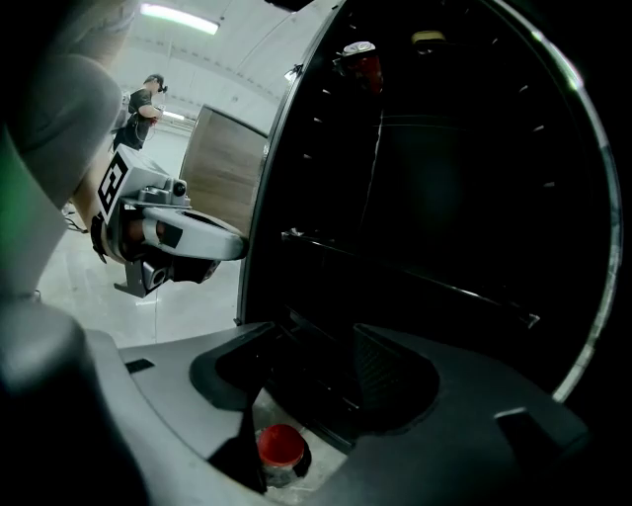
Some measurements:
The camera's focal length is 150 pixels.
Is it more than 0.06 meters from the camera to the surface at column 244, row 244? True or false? True
